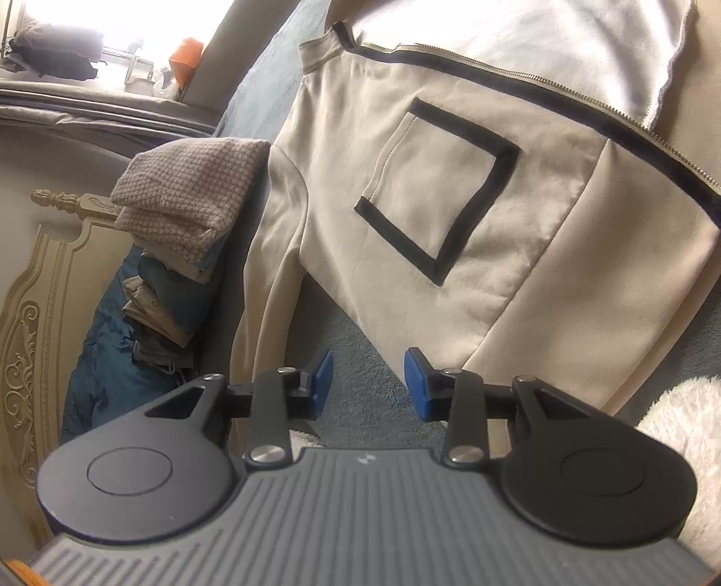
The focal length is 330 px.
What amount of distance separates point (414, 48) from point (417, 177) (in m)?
0.14

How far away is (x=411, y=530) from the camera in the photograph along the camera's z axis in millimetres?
38

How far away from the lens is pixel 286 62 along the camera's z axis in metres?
0.59

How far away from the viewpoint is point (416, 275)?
0.26 m

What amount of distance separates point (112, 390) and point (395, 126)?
899 mm

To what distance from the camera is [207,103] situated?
146.9 cm

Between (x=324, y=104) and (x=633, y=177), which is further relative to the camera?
(x=324, y=104)

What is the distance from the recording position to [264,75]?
67.9 centimetres

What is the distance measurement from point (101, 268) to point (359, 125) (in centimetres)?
141.7

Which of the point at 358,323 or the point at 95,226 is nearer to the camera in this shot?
the point at 358,323

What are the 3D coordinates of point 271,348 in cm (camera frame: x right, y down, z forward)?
(-11.3, 8.4, 39.6)

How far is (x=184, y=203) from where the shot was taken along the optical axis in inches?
19.43

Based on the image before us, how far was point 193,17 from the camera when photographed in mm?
1478

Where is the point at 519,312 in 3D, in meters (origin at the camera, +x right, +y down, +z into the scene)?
(0.095, 0.020, 0.192)

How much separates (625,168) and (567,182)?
0.04m

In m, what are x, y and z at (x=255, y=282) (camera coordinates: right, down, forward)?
(-0.141, 0.004, 0.422)

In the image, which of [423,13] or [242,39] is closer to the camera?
[423,13]

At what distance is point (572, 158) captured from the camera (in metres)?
0.17

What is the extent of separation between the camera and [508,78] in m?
0.21

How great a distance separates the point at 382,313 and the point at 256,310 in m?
0.21

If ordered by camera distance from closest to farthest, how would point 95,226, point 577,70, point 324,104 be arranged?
point 577,70 < point 324,104 < point 95,226

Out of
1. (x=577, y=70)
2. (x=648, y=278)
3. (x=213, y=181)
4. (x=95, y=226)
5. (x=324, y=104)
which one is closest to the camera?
(x=648, y=278)

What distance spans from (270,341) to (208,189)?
0.983 ft
